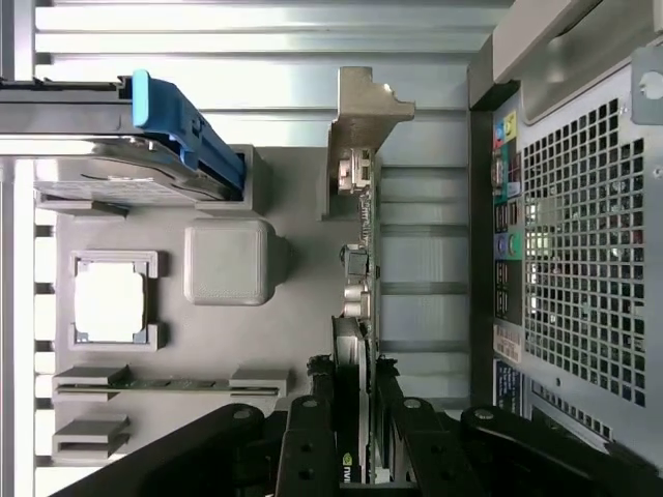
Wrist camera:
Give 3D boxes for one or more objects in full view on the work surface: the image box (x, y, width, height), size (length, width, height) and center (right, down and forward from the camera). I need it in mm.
gray component holder: [52, 414, 77, 47]; [41, 20, 32]; [-152, 121, 263] mm
gray component holder: [53, 366, 76, 36]; [39, 17, 33]; [-153, 85, 263] mm
gray component holder: [229, 368, 61, 30]; [35, 12, 31]; [-45, 85, 262] mm

